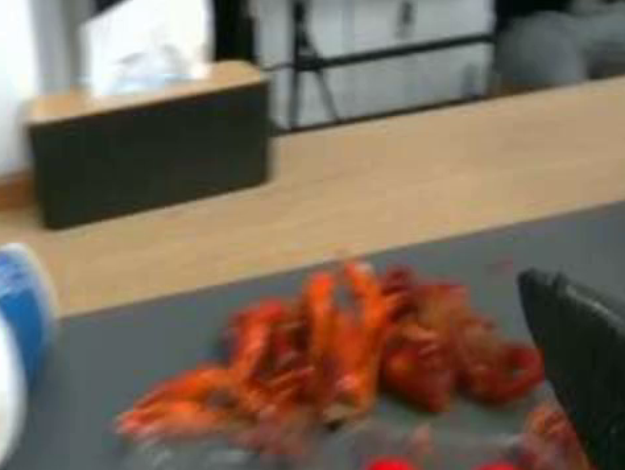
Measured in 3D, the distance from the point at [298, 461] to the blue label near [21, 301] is 188 millimetres.
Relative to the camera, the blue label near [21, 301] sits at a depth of 381 millimetres.
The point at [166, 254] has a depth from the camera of 547 millimetres.
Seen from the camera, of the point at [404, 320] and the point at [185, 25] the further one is the point at [185, 25].
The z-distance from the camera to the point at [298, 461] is 339 millimetres.
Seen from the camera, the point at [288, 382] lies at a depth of 381 millimetres.
